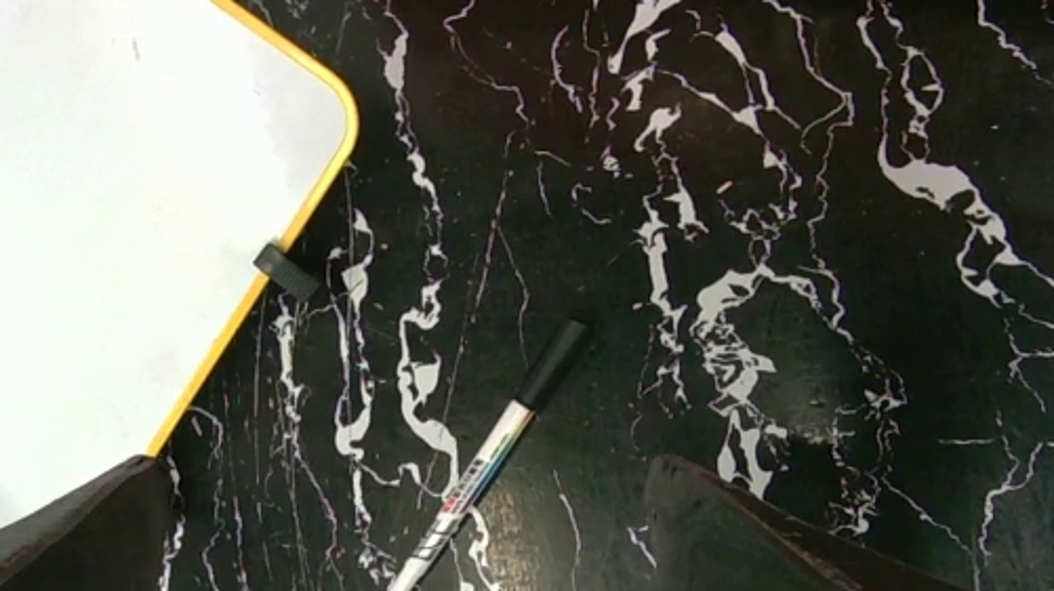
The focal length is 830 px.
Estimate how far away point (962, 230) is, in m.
0.29
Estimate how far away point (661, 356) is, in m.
0.34
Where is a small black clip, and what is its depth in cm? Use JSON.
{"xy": [287, 272], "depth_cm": 38.5}
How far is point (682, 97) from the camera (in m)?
0.34
